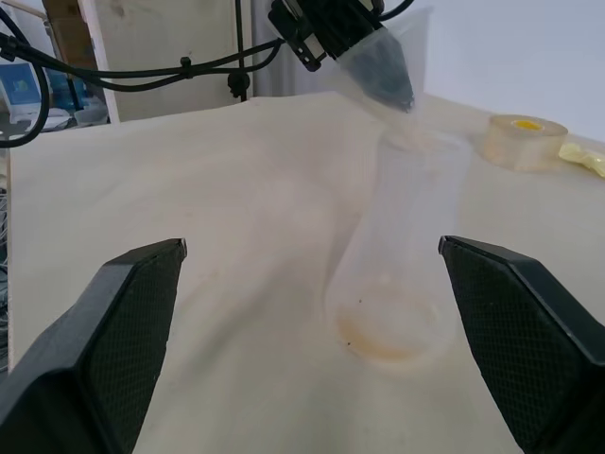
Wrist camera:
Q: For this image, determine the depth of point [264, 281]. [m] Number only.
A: 0.292
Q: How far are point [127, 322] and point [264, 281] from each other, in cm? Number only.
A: 22.7
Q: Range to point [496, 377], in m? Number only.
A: 0.076
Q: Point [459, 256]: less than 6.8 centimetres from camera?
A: No.
